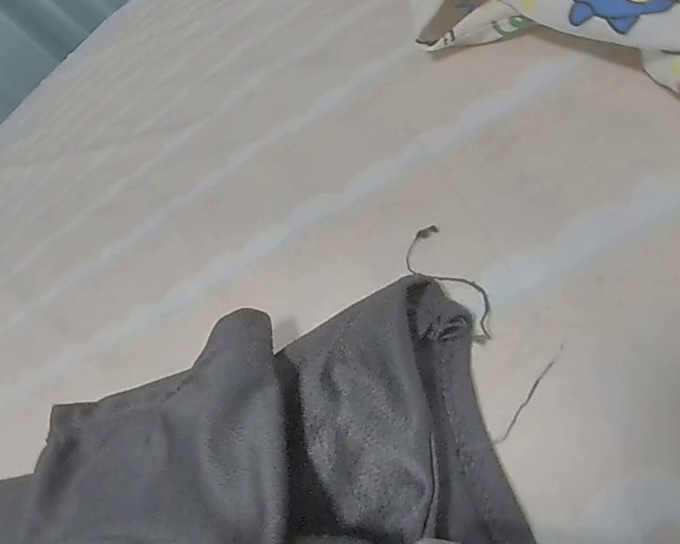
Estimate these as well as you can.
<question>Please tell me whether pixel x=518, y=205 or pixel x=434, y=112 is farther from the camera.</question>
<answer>Pixel x=434, y=112</answer>
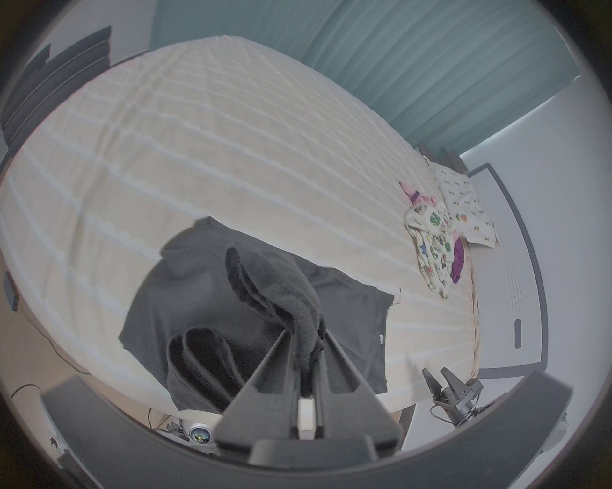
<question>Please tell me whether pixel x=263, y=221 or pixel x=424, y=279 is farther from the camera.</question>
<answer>Pixel x=424, y=279</answer>
